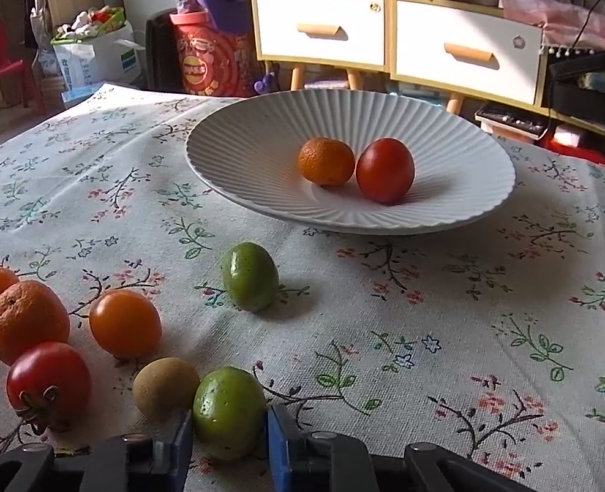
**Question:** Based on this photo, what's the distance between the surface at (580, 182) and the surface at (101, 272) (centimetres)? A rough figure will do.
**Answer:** 37 centimeters

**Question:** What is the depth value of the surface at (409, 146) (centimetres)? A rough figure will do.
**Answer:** 33 centimeters

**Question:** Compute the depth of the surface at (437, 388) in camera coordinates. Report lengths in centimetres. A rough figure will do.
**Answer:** 17 centimeters

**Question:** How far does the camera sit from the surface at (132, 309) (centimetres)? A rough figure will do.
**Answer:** 19 centimeters

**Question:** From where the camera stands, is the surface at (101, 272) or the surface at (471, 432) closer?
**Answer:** The surface at (471, 432)

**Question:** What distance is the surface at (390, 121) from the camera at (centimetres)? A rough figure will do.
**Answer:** 35 centimeters

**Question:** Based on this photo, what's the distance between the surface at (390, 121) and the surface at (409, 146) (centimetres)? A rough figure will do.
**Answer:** 3 centimeters

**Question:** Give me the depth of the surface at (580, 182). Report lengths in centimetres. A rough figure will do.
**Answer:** 33 centimeters

